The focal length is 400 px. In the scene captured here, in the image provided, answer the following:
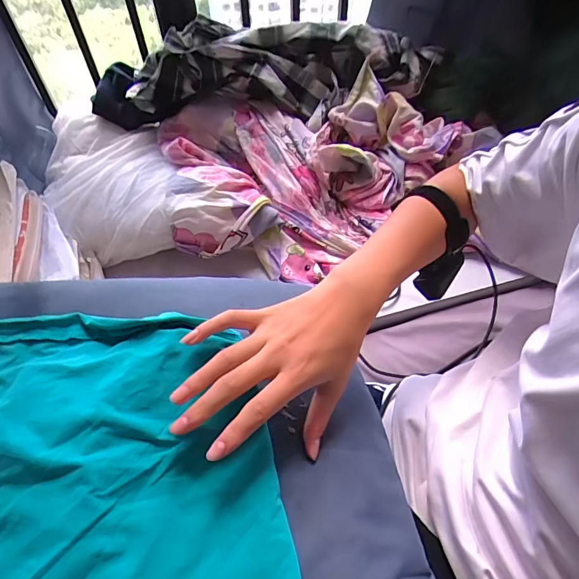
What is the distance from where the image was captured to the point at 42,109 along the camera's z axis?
2.536ft

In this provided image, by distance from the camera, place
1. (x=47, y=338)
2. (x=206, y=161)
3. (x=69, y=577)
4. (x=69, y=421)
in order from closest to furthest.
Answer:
1. (x=69, y=577)
2. (x=69, y=421)
3. (x=47, y=338)
4. (x=206, y=161)

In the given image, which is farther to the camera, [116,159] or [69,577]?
[116,159]

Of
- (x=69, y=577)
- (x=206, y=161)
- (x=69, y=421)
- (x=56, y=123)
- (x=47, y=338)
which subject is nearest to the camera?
(x=69, y=577)

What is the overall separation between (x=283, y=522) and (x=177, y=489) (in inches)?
3.31

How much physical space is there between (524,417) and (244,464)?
212 mm

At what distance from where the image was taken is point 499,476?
329 millimetres

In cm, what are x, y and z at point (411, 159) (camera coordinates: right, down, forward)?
(22.7, -24.3, 74.5)

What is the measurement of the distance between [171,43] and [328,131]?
312 mm

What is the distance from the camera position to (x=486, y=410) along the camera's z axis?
0.370 m

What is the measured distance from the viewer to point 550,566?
0.284 metres

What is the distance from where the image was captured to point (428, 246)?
15.86 inches

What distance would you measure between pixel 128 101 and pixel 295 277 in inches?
18.23

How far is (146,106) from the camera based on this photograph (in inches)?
29.45

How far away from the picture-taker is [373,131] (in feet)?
2.463

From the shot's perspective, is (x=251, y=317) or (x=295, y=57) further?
(x=295, y=57)

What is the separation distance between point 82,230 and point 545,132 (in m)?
0.639

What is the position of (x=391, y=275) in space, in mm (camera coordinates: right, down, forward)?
(94, -13, 368)

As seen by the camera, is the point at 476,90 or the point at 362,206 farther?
the point at 476,90

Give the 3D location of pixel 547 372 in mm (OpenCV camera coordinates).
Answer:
(178, 57, 275)

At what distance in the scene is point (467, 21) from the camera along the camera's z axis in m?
0.769

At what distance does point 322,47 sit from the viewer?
0.752 m

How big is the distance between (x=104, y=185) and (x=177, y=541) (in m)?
0.585
